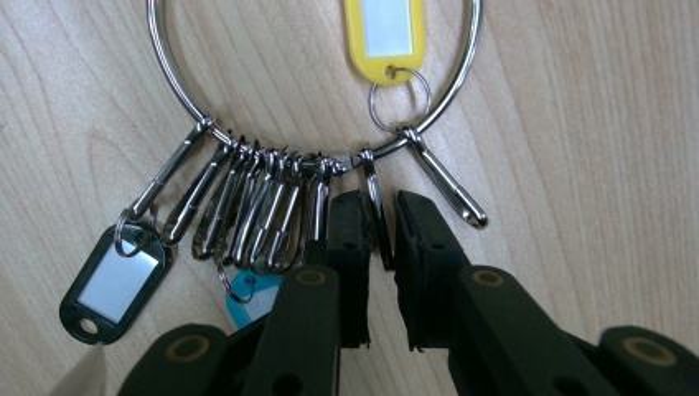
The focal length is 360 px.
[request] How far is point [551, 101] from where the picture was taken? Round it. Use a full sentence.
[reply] Point [551, 101] appears at a camera distance of 4 inches.
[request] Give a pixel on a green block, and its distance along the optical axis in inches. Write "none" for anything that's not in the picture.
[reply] none
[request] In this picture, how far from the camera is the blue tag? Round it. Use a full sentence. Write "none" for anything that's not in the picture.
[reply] The z-distance from the camera to the blue tag is 5 inches.
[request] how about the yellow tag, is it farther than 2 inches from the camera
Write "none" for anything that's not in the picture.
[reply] Yes.
